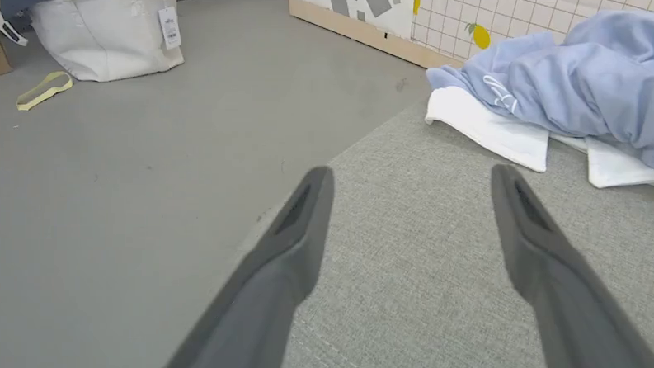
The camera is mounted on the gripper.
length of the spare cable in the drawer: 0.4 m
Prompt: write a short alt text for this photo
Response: a gripper's view of crumpled blue and white fabric on a grey surface.

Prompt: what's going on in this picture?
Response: two dark gripper fingers reach over a grey textured surface, with a crumpled light blue cloth with white parts at the upper right and a white bag at the upper left.

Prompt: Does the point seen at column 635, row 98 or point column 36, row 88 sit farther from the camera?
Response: point column 36, row 88

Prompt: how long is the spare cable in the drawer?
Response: the spare cable is 0.4 m long.

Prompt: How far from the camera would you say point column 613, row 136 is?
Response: 27.9 centimetres

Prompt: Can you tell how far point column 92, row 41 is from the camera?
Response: 105.1 centimetres

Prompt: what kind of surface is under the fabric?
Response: it's lying on a grey, woven-looking surface.

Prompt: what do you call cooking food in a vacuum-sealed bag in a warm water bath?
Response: sous vide

